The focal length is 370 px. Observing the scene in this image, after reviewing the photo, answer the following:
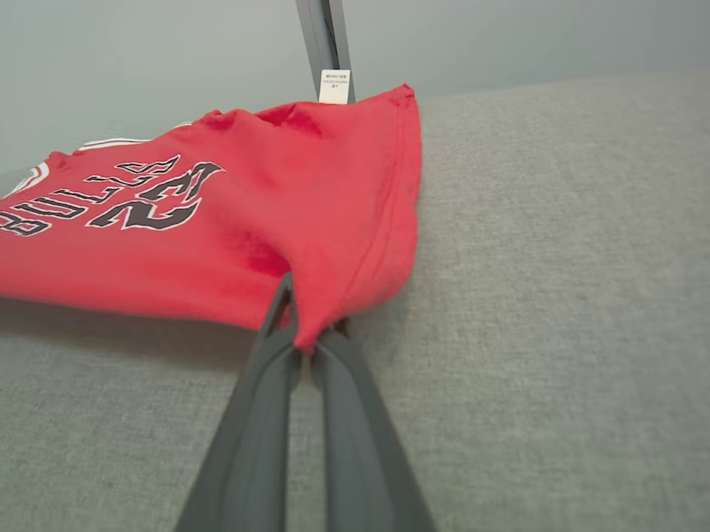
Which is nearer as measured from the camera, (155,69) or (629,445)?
(629,445)

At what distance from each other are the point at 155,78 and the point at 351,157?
59.0cm

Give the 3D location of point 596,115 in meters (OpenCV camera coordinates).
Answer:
(0.160, -0.100, 0.254)

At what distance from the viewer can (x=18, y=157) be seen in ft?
2.425

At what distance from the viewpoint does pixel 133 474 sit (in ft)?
0.410

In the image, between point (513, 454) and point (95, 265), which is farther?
point (95, 265)

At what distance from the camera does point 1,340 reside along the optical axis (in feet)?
0.575

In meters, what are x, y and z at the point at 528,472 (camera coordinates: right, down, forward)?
(0.053, 0.063, 0.116)

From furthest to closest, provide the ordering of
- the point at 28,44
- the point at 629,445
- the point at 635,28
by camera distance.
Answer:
the point at 28,44, the point at 635,28, the point at 629,445

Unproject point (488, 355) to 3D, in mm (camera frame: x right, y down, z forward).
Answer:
(49, 33, 140)

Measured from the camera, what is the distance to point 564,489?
0.112m

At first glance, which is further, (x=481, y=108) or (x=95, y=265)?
(x=481, y=108)

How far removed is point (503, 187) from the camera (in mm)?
207

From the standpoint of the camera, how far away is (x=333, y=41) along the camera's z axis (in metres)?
0.555

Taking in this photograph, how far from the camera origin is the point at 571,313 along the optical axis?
0.149 metres

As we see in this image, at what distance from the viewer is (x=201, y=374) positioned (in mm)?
147

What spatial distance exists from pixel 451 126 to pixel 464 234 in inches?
4.86

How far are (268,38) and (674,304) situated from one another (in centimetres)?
60.0

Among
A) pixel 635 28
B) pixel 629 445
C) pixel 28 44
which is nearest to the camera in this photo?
pixel 629 445

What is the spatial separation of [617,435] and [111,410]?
0.612ft

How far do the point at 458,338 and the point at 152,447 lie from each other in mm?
126

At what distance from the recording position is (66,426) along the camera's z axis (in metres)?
0.139

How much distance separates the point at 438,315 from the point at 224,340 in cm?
9.3
